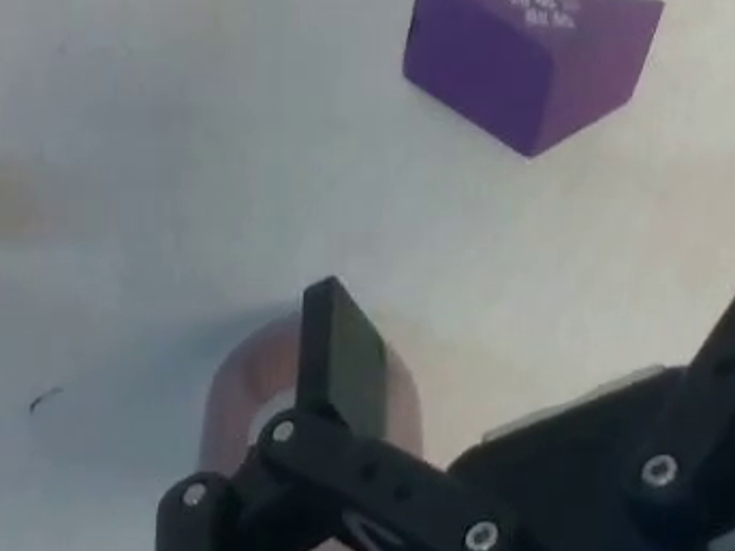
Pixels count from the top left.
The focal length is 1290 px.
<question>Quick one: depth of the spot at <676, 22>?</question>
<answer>31.9 cm</answer>
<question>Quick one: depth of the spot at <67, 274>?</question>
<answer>37.1 cm</answer>
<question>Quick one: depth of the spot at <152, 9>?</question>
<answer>31.6 cm</answer>
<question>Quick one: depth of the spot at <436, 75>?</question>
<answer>31.7 cm</answer>
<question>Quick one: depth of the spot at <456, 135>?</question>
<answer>34.0 cm</answer>
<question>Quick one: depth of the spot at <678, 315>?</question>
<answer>38.3 cm</answer>
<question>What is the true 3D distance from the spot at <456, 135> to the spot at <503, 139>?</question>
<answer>3.2 cm</answer>
